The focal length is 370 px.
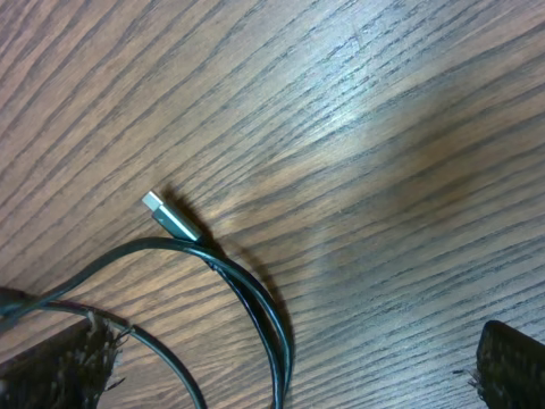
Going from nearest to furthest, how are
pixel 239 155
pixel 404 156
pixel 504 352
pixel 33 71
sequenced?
1. pixel 504 352
2. pixel 404 156
3. pixel 239 155
4. pixel 33 71

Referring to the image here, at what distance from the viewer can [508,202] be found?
12.2 centimetres

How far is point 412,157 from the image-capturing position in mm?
128

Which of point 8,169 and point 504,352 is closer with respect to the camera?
point 504,352

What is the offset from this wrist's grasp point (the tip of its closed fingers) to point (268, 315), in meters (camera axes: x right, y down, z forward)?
(-0.009, 0.012, 0.062)

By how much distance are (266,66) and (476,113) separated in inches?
3.00

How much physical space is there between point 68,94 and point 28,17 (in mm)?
36

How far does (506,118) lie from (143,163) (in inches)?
5.63

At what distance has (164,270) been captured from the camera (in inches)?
6.96

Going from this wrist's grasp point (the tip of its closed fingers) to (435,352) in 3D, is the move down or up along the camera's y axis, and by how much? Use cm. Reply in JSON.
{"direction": "down", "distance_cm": 2.6}

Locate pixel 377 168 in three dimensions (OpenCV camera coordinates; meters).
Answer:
(0.039, -0.013, 0.133)

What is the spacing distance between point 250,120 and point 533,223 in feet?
0.358

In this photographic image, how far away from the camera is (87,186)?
0.178m

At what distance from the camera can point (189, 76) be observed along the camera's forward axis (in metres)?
0.149

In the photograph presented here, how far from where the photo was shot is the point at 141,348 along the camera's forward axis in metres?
0.194

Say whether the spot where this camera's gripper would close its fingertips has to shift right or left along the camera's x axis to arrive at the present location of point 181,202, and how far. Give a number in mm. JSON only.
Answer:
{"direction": "left", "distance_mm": 47}

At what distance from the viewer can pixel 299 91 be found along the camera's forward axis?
0.446ft

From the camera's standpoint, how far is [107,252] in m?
0.183

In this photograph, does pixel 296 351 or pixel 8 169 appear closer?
pixel 296 351

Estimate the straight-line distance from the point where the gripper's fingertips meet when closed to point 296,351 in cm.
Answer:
7.7

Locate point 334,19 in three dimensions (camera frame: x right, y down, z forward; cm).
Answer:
(2.2, -6.4, 12.6)

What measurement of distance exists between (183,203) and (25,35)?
0.101m

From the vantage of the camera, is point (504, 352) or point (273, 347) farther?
point (273, 347)

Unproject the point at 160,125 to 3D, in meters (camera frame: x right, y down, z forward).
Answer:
(-0.046, -0.033, 0.158)

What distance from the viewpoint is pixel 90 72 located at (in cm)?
16.3

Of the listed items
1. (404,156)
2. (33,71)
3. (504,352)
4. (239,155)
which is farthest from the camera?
(33,71)

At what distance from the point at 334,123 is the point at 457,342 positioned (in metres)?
0.099
